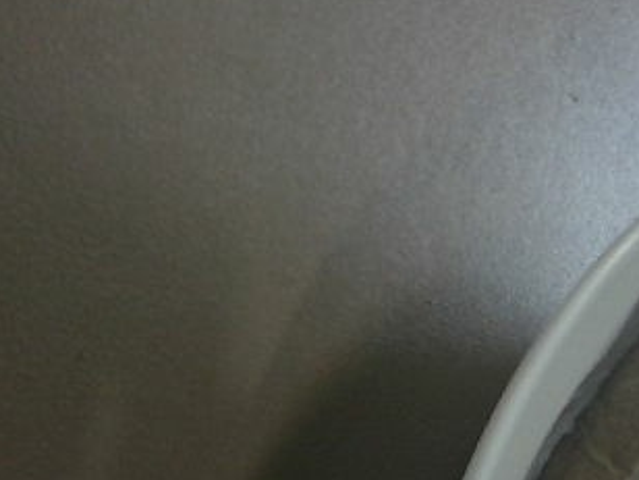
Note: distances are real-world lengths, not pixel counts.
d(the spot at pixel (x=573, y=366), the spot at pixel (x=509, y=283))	4 centimetres.
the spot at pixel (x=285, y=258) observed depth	16 centimetres.
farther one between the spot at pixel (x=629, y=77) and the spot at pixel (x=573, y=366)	The spot at pixel (x=629, y=77).
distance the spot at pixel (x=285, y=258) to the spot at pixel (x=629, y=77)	10 centimetres.
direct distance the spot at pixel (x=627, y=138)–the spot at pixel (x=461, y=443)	8 centimetres.
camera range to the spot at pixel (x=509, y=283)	19 centimetres.
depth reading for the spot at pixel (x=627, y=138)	21 centimetres.
